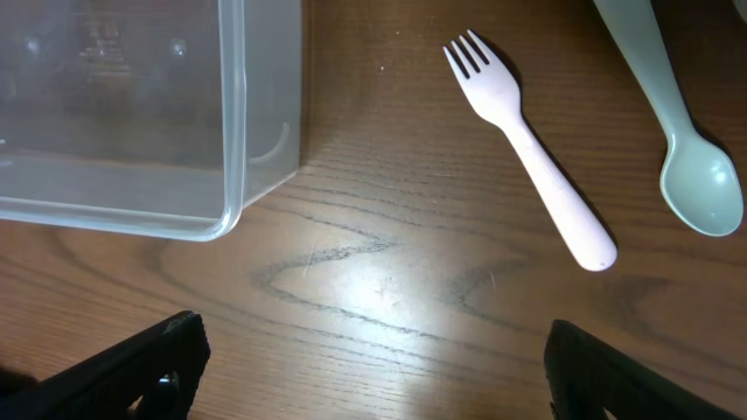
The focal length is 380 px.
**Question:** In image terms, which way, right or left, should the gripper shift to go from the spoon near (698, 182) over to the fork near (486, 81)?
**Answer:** left

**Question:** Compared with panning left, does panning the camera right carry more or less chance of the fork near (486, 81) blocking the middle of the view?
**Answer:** more

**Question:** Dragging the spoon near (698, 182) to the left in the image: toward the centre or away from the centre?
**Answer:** toward the centre

